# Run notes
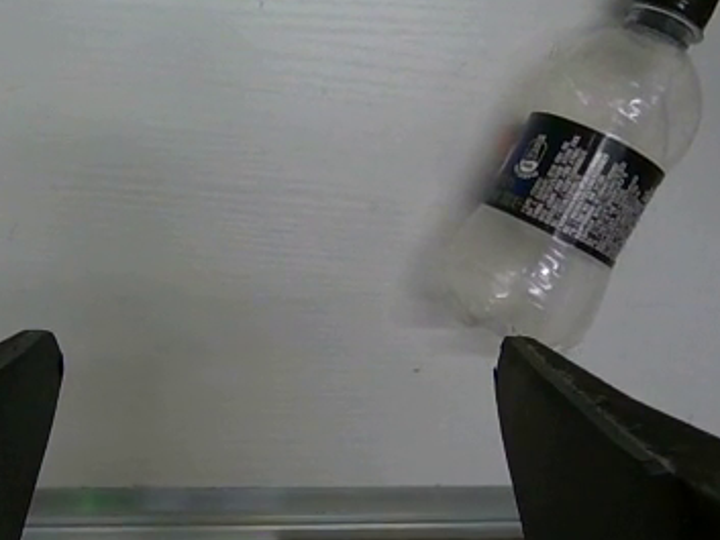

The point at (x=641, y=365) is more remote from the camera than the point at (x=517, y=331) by 7.6 cm.
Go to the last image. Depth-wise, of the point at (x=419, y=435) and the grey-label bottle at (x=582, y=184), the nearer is the grey-label bottle at (x=582, y=184).
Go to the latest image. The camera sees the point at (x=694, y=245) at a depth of 37.4 cm.
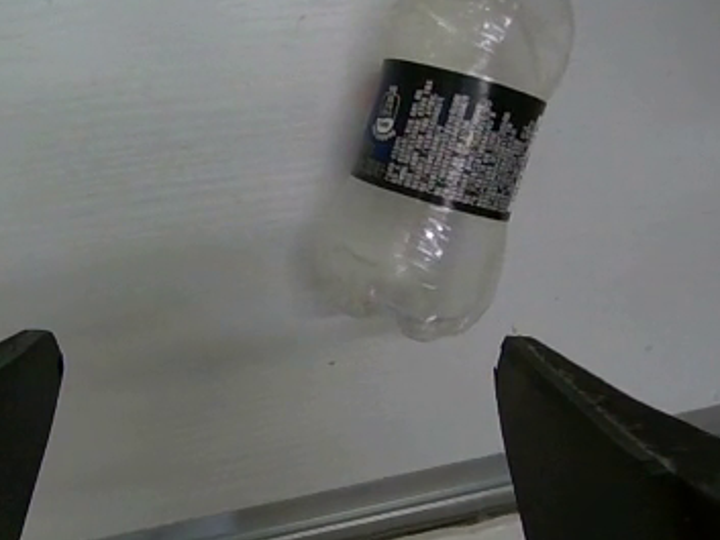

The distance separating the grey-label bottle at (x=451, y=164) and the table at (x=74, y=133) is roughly 13.1 cm.
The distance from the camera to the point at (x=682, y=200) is 34.0 cm.
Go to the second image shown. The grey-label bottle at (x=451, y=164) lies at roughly 25.0 cm from the camera.
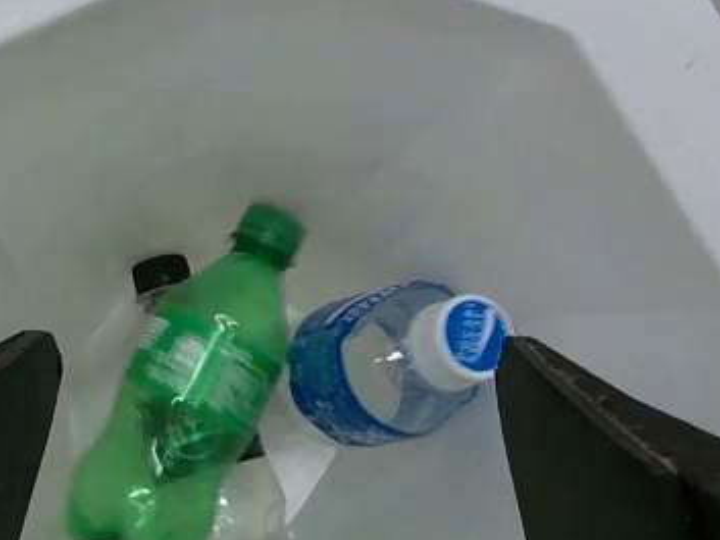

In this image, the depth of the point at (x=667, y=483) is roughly 8.3 cm.
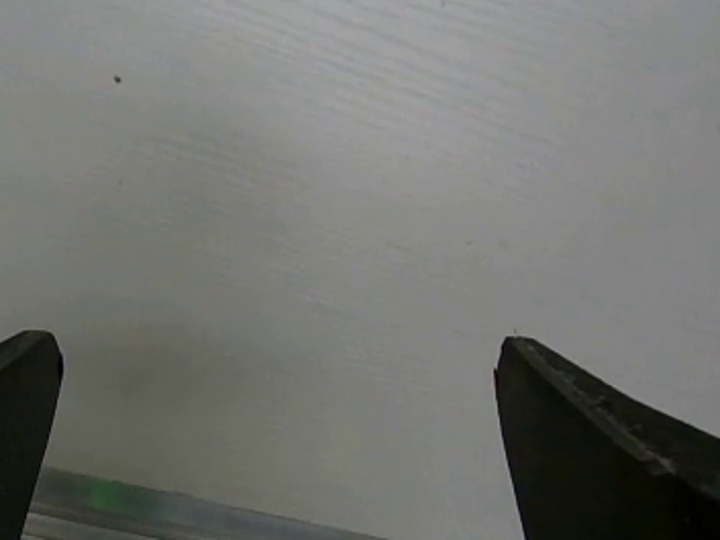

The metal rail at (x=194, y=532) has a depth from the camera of 32.8 cm.
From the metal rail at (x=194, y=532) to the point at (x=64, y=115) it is 17.5 cm.
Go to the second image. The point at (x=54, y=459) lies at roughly 30.9 cm from the camera.
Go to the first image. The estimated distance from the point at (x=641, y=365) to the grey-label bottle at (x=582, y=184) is 12.9 cm.
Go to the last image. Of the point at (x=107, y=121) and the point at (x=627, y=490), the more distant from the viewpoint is the point at (x=107, y=121).
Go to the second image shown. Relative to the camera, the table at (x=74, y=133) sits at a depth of 27.4 cm.
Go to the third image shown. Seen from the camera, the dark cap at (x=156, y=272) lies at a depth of 43.5 cm.
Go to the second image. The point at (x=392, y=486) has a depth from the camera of 35.1 cm.
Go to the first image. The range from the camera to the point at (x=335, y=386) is 35.8 cm.
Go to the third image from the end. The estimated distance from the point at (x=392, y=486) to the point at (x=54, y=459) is 14.3 cm.
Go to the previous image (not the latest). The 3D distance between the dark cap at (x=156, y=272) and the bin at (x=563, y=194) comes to 27.1 cm.
